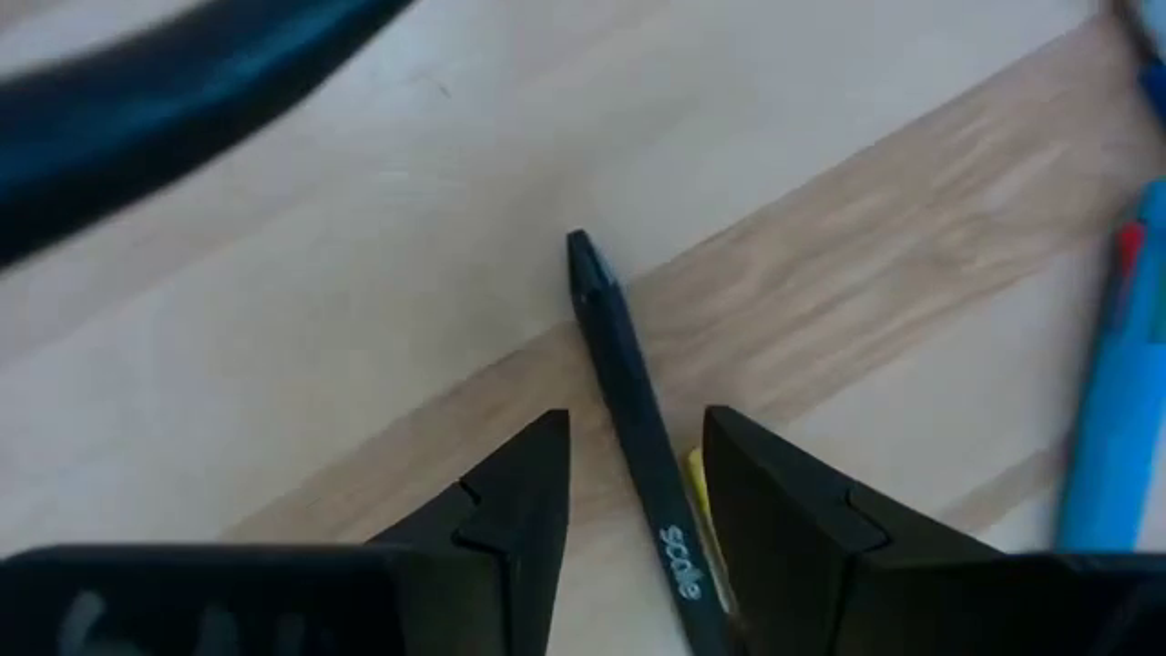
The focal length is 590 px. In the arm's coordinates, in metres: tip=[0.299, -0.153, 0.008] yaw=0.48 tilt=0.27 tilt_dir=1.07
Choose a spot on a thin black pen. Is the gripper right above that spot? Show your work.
Thin black pen: at (627, 392)
Where the gripper would land: (622, 415)
Error right in the image: about 0.001 m
Error up in the image: about 0.005 m
Image right, in the arm's axes = (cos(yaw), sin(yaw)) = (cos(0.48), sin(0.48)) = (0.887, 0.462)
Image up, in the arm's axes = (-sin(yaw), cos(yaw)) = (-0.462, 0.887)
Move = error right * image right + error up * image up = 0.001 * (0.887, 0.462) + 0.005 * (-0.462, 0.887) = (-0.001, 0.005) m
Target = tip + move = (0.299, -0.153) + (-0.001, 0.005) = (0.298, -0.148) m
Distance to move = sqrt((-0.001)^2 + 0.005^2) = 0.005 m
Lined up (within 0.02 m)? 0.005 < 0.02, so yes
